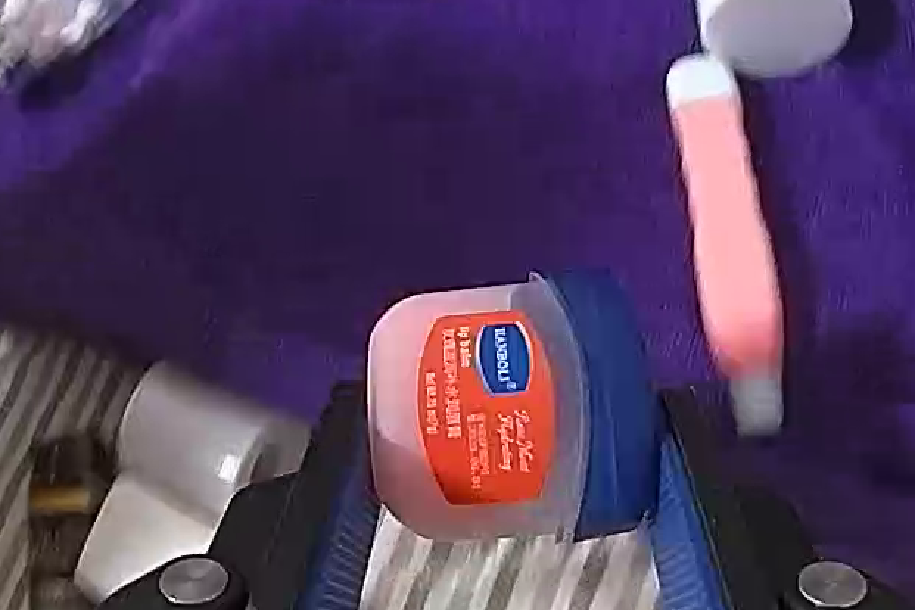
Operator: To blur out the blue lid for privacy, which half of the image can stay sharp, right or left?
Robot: Left
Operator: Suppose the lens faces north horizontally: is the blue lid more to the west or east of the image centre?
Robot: East
